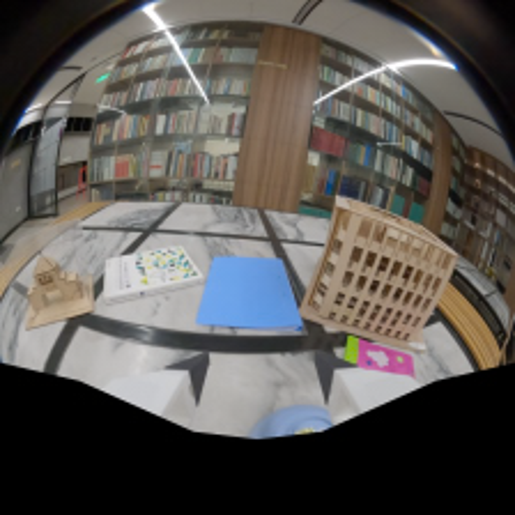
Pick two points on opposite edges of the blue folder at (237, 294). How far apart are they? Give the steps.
Physical size ≈ 24.1 cm
Edge pixels: (203, 294), (293, 294)
Size in the image = 293 - 203 = 90 px
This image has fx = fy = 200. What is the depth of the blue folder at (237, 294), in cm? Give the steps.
Depth = focal length * physical size / size in the image = 200 * 24.1 / 90 = 53.6 cm
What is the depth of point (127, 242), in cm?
69.3
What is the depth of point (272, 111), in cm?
165.5
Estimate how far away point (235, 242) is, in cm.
84.0
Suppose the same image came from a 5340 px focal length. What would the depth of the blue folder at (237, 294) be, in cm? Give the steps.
Depth = focal length * physical size / size in the image = 5340 * 24.1 / 90 = 1429.9 cm
